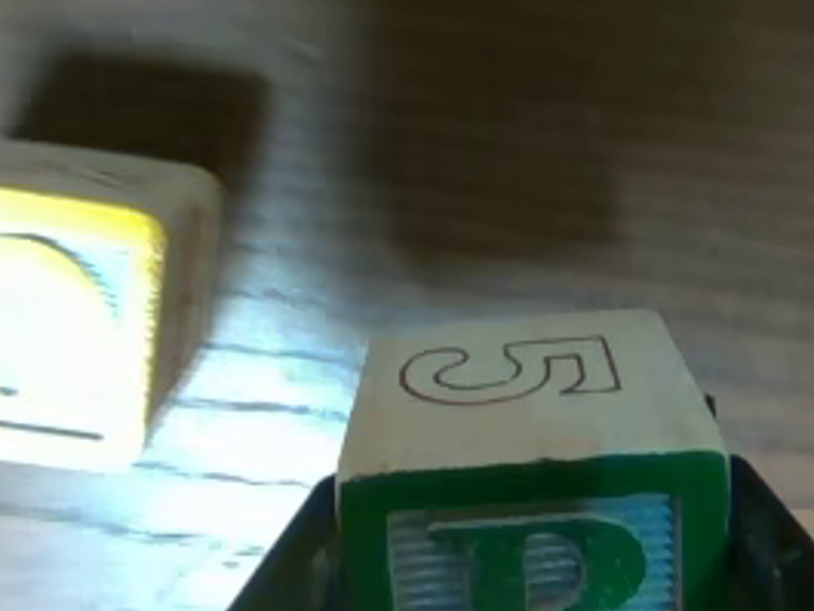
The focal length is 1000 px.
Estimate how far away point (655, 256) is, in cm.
14.0
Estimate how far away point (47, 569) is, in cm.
14.1
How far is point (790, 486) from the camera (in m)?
0.148
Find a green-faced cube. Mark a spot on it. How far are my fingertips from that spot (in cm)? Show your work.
Where the fingertips would meet: at (510, 564), depth ≈ 9.5 cm
Green-faced cube: at (532, 465), depth ≈ 7.5 cm
Forward = object depth - fingertip depth = 7.5 - 9.5 = -2.0 cm
Right of the fingertips ≈ 0.2 cm
Down from the fingertips ≈ -1.5 cm
Distance = √(forward² + right² + down²) = √((-2.0)² + 0.2² + (-1.5)²) = 2.5 cm
